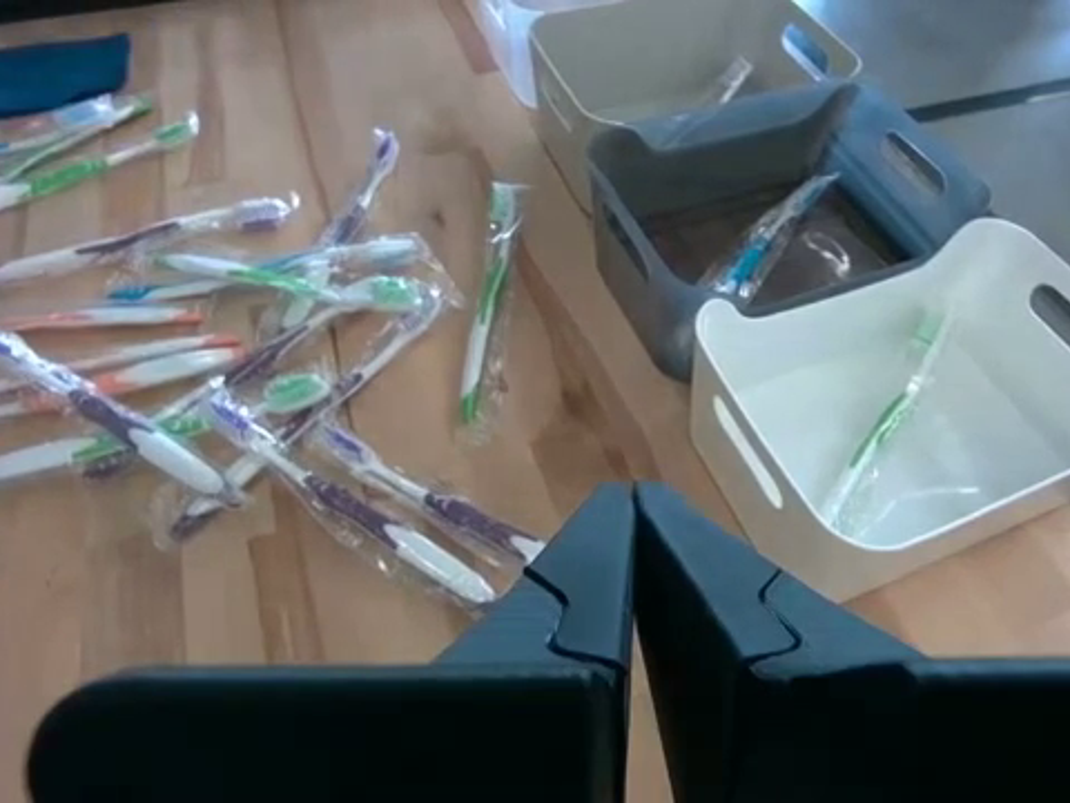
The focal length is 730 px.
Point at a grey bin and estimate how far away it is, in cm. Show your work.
Position in the image: (681, 197)
Edge pixels: (603, 276), (915, 123)
Size in pixels = √((915 − 603)² + (276 − 123)²) = 347 px
Physical size ≈ 20.7 cm
Distance = focal length × physical size / size in pixels = 730 × 20.7 / 347 = 43.5 cm
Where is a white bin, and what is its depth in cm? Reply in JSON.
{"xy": [1033, 420], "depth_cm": 38.8}
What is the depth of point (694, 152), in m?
0.448
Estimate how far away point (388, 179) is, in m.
0.509
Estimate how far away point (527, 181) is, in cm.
51.2
